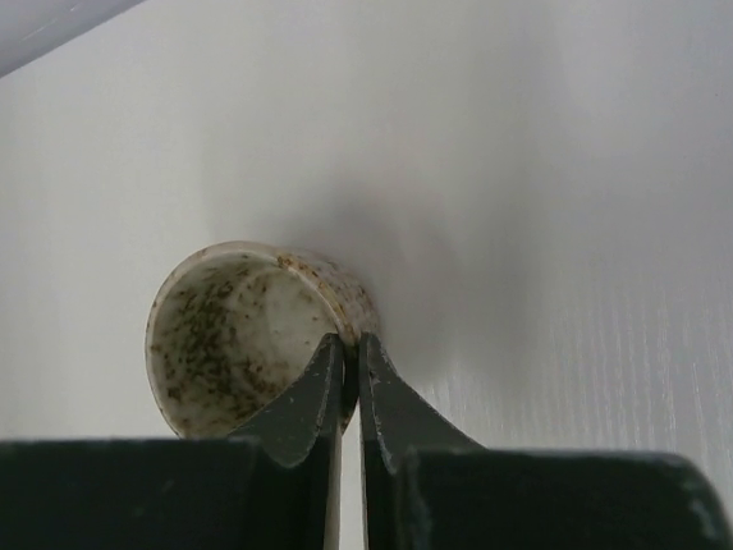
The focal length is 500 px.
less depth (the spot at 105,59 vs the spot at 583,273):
the spot at 583,273
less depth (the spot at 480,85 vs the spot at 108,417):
the spot at 480,85
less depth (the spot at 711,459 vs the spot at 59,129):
the spot at 711,459
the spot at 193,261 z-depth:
5.9 in
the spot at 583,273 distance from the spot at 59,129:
10.1 in
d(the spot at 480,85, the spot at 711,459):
4.8 in
